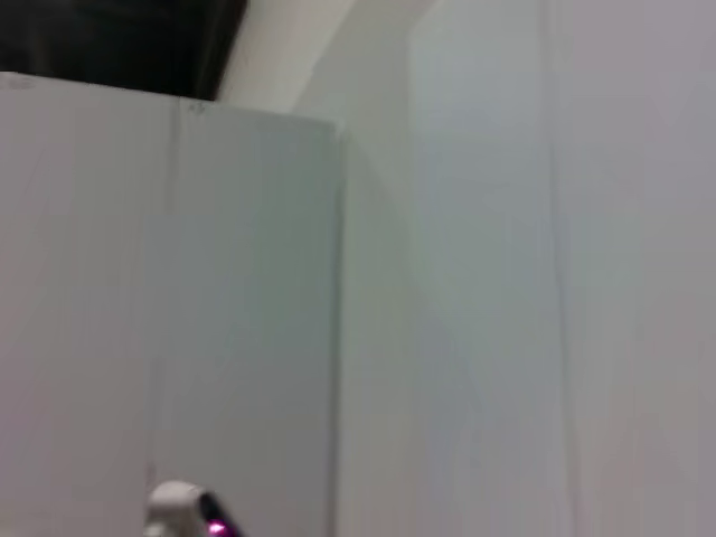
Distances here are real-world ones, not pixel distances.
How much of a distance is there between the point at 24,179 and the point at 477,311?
3.409ft

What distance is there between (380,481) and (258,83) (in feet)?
6.180

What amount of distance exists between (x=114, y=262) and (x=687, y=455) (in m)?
1.187

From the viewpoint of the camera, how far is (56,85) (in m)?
1.474

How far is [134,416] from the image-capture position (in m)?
1.365

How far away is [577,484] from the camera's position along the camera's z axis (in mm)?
660

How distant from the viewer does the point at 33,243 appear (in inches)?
54.87

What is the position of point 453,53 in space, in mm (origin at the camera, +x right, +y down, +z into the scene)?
(130, -321, 1001)

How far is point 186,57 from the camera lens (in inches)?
167.27

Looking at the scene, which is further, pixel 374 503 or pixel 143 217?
pixel 143 217

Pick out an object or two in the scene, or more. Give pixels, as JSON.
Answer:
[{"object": "pink light", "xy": [217, 528]}]

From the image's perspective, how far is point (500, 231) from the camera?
83.3cm

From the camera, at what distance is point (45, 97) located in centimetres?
146.3

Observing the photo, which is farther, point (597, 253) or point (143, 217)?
point (143, 217)

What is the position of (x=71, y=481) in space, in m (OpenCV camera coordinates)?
(-0.566, 0.405, 1.316)

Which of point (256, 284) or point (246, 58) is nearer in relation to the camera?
point (256, 284)

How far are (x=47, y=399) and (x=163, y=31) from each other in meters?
3.387

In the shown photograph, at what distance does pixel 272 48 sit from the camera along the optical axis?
2.455m
